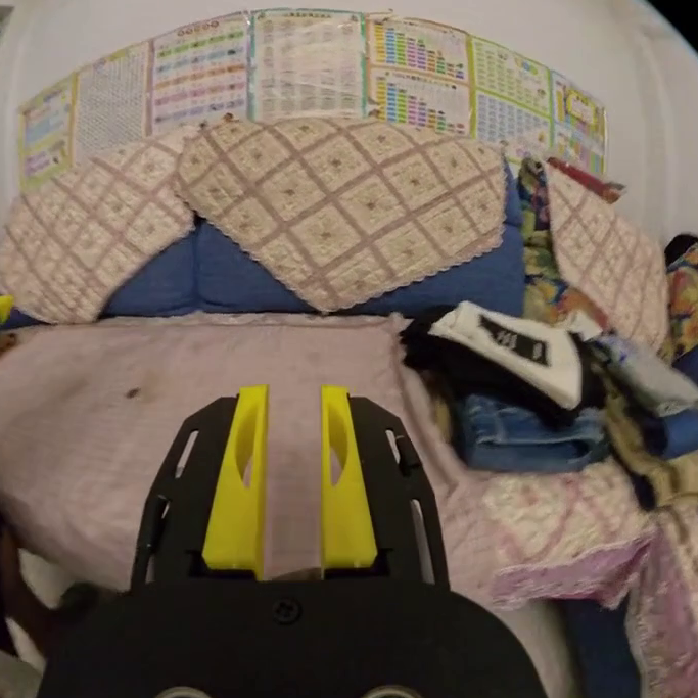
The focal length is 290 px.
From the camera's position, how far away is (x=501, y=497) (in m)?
0.39

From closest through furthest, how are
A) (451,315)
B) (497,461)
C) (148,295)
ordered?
(497,461) < (451,315) < (148,295)

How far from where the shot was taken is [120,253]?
2.286 ft

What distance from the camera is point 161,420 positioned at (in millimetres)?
412

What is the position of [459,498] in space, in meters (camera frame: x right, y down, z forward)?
(0.170, 0.212, 0.374)

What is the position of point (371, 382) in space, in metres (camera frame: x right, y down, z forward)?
(0.046, 0.066, 0.577)

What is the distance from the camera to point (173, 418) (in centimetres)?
42.0

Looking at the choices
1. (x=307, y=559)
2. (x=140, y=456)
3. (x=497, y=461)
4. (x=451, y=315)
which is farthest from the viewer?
(x=451, y=315)

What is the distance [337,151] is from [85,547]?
3.383 feet

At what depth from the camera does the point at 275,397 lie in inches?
19.79

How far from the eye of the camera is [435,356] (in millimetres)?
519

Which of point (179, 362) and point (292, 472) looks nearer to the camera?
point (292, 472)

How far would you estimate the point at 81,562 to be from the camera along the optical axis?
189mm

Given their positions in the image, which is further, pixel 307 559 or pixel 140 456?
pixel 140 456

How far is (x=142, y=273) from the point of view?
0.73 m

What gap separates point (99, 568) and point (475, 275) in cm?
105.6

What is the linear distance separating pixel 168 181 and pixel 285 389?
2.575 ft

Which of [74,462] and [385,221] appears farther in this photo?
[385,221]

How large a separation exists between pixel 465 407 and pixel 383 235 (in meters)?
0.53

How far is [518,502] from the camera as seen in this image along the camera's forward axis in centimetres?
38.5

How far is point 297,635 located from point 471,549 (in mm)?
406

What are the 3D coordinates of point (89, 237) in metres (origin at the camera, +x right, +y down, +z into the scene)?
(-0.831, -0.412, 0.671)

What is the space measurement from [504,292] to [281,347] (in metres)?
0.71
